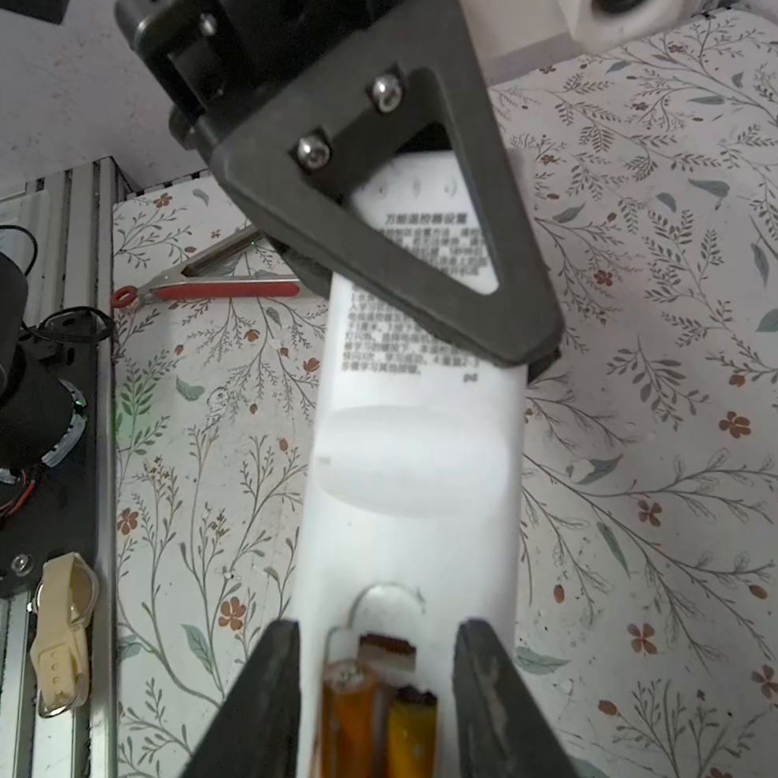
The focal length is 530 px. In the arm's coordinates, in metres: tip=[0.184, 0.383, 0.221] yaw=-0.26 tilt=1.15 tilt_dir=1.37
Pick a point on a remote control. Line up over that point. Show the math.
Remote control: at (414, 452)
Going straight down, the gripper lands at: (381, 661)
Offset right in the image ≈ 0.009 m
Offset up in the image ≈ 0.035 m
Image right, in the arm's axes = (cos(yaw), sin(yaw)) = (cos(-0.26), sin(-0.26)) = (0.966, -0.257)
Image up, in the arm's axes = (-sin(yaw), cos(yaw)) = (0.257, 0.966)
Move = offset right × image right + offset up × image up = 0.009 × (0.966, -0.257) + 0.035 × (0.257, 0.966) = (0.018, 0.031) m
New position = tip + move = (0.184, 0.383) + (0.018, 0.031) = (0.202, 0.414) m
Length of the move = √(0.018² + 0.031²) = 0.036 m
Lined up to begin with (within 0.02 m)? 0.036 ≥ 0.02, so no
